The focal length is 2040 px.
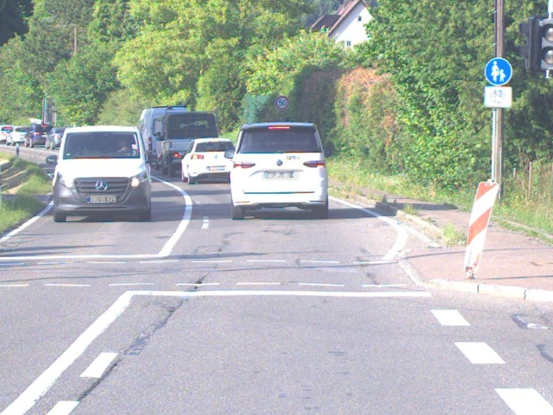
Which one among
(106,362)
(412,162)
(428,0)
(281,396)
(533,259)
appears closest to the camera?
(281,396)

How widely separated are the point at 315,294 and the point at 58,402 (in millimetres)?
8712

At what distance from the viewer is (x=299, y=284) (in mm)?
22026

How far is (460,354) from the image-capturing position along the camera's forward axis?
1499 cm

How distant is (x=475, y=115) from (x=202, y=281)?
2824cm

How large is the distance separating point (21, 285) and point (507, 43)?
80.8 ft

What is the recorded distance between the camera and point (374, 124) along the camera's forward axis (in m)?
66.0

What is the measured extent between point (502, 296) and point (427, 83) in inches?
1238

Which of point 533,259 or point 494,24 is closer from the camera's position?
point 533,259

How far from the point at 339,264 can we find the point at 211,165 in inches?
1569

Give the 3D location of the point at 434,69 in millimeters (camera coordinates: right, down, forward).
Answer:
(3929, -3392, 50623)

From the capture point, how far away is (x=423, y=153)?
52.2 meters

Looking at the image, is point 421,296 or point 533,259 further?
point 533,259

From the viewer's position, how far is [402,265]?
83.1ft

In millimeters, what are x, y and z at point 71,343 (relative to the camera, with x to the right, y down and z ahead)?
(-1598, 1051, 15884)

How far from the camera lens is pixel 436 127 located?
172 feet

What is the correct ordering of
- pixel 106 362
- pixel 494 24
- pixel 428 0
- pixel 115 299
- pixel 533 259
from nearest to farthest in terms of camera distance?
1. pixel 106 362
2. pixel 115 299
3. pixel 533 259
4. pixel 494 24
5. pixel 428 0

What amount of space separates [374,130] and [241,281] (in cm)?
4365

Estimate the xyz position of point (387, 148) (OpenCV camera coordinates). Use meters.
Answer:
(3.57, -1.89, 65.49)

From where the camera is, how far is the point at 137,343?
15725 millimetres

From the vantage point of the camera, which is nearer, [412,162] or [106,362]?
[106,362]

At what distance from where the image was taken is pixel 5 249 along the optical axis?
2958cm

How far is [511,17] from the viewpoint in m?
47.0
